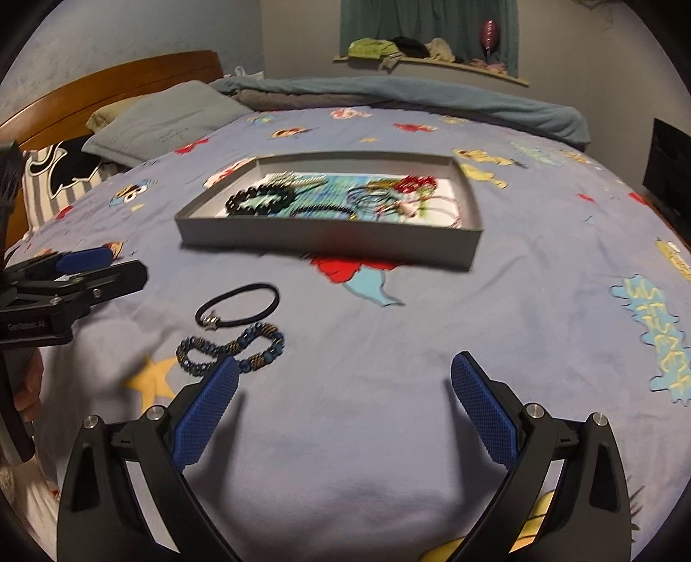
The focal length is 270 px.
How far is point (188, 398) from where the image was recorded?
0.07m

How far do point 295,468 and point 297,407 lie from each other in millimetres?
32

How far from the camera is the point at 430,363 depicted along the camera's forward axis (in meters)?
0.13

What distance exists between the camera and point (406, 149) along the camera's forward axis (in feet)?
1.49

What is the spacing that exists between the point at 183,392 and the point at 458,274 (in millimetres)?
186

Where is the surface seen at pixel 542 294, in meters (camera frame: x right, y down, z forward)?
(0.152, 0.009, 0.160)

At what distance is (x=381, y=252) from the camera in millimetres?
201

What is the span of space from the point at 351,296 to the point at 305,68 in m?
2.46

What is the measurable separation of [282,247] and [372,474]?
18.4 centimetres

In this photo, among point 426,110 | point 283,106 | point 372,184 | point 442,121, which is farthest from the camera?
point 283,106

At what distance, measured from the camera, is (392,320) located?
0.16 meters

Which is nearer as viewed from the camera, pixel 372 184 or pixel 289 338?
pixel 289 338

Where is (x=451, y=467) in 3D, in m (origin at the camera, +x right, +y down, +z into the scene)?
(0.047, 0.079, 0.087)

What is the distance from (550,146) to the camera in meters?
0.60

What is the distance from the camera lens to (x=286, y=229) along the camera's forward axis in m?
0.21

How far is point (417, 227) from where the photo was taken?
0.18 m

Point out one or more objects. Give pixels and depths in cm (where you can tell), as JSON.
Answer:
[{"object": "shallow grey box", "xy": [328, 242], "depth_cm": 20.7}, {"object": "black hair tie", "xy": [237, 305]}, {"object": "blue-bronze beaded bracelet", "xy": [232, 348]}, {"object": "wooden headboard", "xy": [107, 82]}, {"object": "black bead bracelet", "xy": [258, 200]}]

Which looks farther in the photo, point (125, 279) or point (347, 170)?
point (347, 170)
